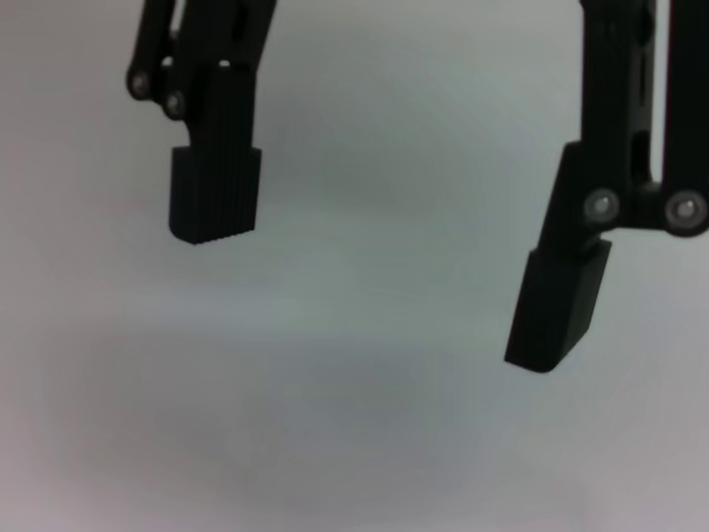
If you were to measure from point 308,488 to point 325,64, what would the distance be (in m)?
0.141

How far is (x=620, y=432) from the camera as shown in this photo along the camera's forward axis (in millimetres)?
200

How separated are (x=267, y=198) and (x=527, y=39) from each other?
106 millimetres

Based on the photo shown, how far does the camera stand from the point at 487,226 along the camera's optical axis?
0.718ft

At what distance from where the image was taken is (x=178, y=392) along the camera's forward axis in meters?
0.208

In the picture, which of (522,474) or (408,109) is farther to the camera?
(408,109)

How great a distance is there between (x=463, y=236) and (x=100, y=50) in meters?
0.144

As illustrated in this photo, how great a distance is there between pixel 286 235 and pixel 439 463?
0.086m

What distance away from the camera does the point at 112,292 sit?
8.58 inches

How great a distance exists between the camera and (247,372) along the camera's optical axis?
0.686ft

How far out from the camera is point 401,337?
0.689ft

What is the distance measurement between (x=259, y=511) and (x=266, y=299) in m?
0.063

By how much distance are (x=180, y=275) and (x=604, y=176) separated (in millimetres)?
147

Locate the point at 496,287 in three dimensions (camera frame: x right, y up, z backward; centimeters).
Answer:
(4.7, -0.6, -21.3)

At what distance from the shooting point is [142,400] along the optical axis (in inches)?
8.20

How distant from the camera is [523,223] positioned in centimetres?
21.9

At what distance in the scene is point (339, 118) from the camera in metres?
0.231

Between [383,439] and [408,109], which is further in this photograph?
[408,109]

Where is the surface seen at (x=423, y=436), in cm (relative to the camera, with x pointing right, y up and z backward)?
(2.3, -5.0, -20.2)

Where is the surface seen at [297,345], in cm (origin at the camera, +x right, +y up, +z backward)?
(-1.5, -2.4, -21.1)
